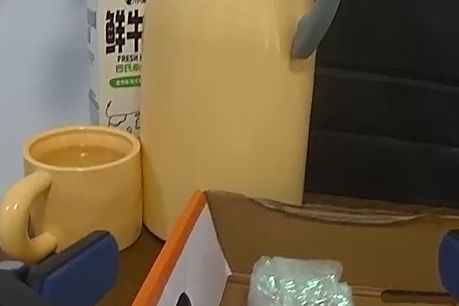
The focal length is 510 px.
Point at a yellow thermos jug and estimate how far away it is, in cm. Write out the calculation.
Pixel: (233, 79)
Edge pixels: (144, 23), (314, 57)
Size in pixels = sqrt((314 - 144)**2 + (57 - 23)**2) = 173 px
True size ~ 12.8 cm
Depth = focal length * true size / size in pixels = 510 * 12.8 / 173 = 37.7 cm
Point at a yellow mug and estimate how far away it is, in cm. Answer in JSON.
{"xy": [81, 187], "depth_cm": 34.0}
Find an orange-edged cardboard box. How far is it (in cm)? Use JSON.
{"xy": [418, 240], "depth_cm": 33.1}
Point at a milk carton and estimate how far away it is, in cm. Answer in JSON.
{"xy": [118, 45], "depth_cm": 44.0}
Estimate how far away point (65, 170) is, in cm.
33.3
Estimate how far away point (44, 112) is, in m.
0.672
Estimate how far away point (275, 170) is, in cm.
38.4
